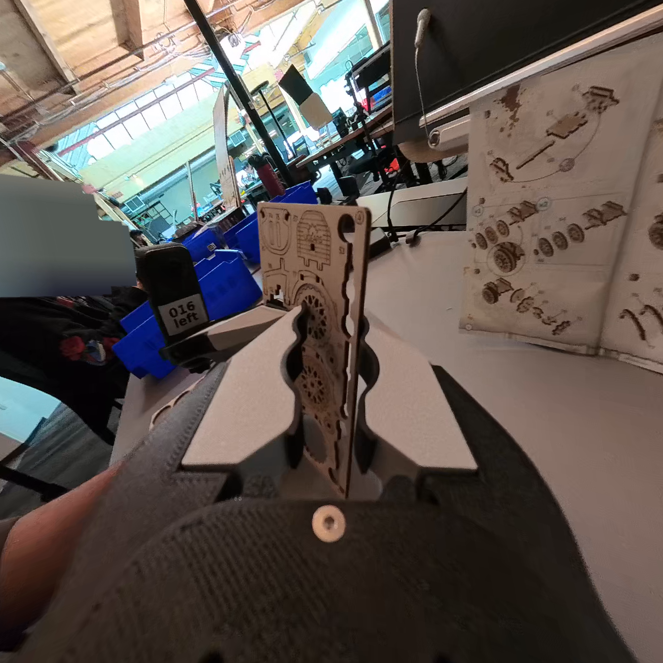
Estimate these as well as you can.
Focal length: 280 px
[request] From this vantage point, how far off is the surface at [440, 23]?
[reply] ~21.9 centimetres.
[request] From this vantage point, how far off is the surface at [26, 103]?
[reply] ~427.2 centimetres.
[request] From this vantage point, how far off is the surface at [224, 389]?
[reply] ~8.3 centimetres.
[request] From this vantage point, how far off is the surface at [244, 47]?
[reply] ~478.8 centimetres.
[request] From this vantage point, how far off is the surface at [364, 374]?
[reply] ~10.9 centimetres.
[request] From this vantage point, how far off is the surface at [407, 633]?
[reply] ~3.9 centimetres.
